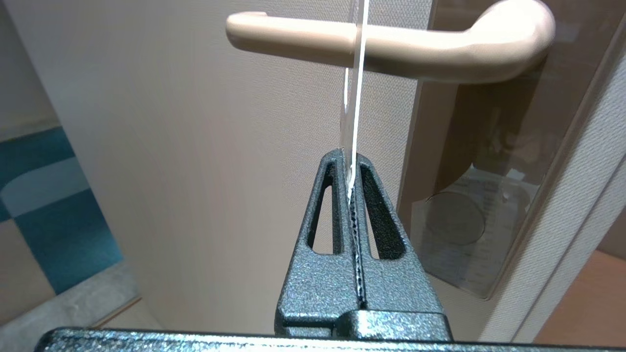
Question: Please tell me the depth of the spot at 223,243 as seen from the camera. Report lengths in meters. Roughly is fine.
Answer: Approximately 0.45 m.

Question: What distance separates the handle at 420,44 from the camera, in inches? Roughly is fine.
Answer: Approximately 4 in.

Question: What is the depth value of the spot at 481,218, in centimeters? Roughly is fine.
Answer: Approximately 17 cm.

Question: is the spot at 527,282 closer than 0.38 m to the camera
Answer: Yes.

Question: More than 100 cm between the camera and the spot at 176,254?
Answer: No.

